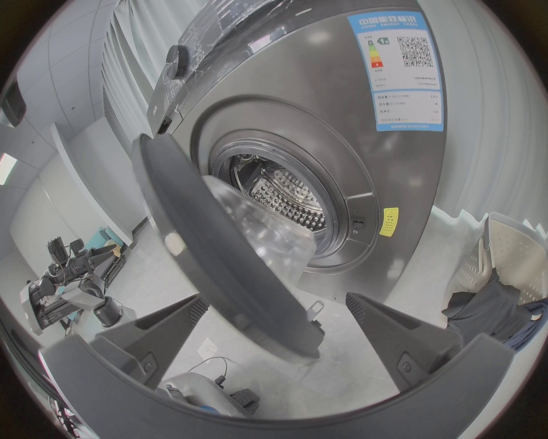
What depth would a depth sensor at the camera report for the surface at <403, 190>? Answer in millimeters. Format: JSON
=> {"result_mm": 136}
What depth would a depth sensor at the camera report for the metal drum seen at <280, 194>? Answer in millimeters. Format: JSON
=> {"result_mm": 632}
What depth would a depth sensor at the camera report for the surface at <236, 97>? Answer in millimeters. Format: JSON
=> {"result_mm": 161}
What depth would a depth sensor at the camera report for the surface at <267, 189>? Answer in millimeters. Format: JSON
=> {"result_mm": 655}
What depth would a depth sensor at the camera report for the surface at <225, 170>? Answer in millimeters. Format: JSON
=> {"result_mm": 336}
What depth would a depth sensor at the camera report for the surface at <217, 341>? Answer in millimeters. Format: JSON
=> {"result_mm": 558}
